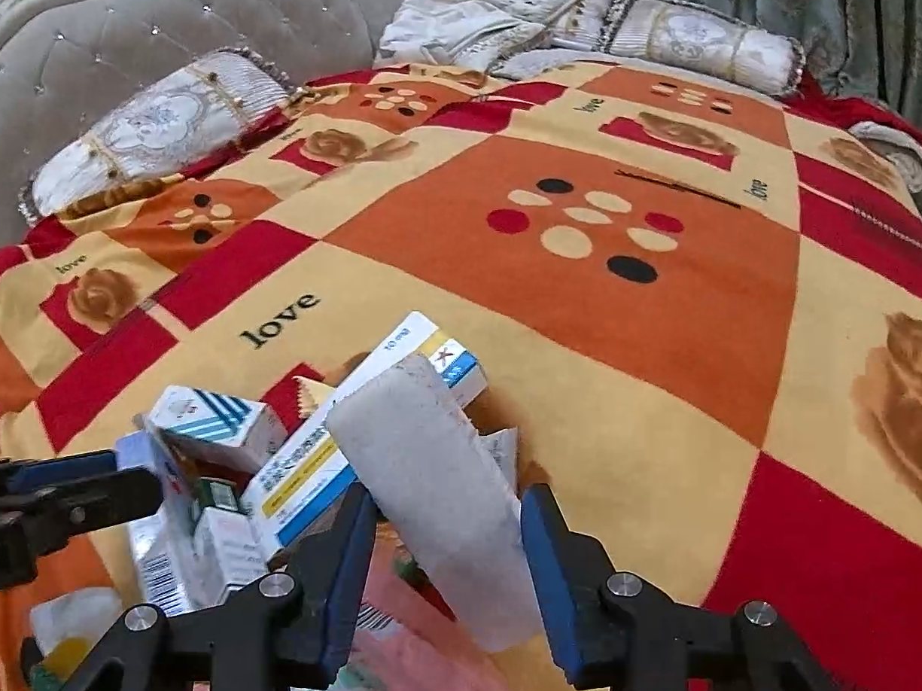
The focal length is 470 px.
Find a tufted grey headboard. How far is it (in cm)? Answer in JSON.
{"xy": [135, 41], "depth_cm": 69.4}
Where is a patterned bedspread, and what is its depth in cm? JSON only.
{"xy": [587, 327], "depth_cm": 25.5}
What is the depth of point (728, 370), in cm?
22.2
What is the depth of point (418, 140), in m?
0.482
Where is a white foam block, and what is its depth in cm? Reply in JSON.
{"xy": [436, 485], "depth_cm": 10.6}
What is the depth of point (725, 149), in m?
0.426
